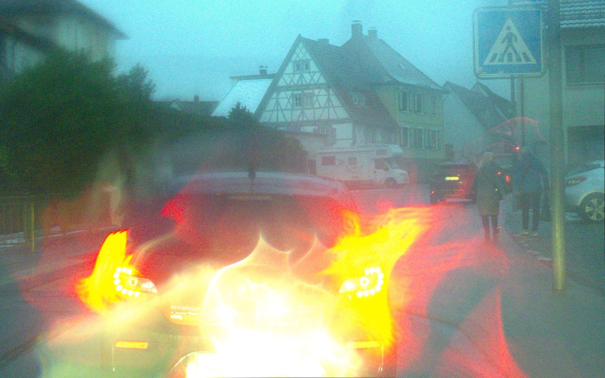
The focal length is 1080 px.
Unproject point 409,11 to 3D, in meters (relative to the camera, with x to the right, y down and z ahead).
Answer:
(1.25, -1.98, 12.37)

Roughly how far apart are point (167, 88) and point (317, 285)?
86.8 feet

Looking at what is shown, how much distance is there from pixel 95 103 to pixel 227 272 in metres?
24.2

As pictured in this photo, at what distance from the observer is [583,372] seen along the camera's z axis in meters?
7.80

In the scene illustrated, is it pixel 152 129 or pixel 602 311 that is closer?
pixel 602 311

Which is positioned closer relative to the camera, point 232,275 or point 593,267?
point 232,275

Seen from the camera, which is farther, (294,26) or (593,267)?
(593,267)

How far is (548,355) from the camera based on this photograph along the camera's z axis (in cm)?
853

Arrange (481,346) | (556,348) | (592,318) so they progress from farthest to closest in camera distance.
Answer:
(592,318) > (481,346) > (556,348)

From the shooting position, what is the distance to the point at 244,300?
551 centimetres

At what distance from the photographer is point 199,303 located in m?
5.57

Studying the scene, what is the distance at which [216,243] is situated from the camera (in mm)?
5533

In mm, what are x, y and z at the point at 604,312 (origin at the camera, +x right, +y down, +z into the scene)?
(2998, 1249, 10656)

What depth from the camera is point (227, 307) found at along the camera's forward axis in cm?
553

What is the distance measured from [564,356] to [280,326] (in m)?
3.80

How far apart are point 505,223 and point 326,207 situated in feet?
52.3

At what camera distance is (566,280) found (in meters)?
12.1

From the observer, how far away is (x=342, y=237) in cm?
557

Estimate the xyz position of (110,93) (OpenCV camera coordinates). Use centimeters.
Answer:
(-522, -250, 2960)

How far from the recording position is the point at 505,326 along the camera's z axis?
10209mm

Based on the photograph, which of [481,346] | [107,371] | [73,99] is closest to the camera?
[107,371]

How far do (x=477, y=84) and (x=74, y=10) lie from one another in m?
45.7

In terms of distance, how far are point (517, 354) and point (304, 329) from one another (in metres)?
3.68
